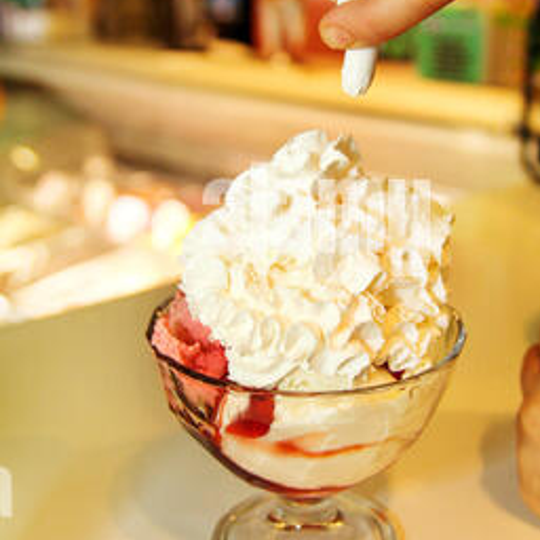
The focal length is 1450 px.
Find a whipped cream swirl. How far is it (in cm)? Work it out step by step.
Location: (321, 271)
Opposite edges: (182, 264), (444, 275)
Size in the image = √((444 − 182)² + (275 − 264)²) = 262 px
Physical size ≈ 9.8 cm
Depth = focal length × physical size ÷ size in the image = 1450 × 9.8 ÷ 262 = 54.2 cm
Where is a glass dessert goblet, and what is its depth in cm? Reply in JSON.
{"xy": [309, 471], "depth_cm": 53.6}
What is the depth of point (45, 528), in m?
0.583
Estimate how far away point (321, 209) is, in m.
0.547
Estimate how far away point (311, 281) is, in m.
0.536
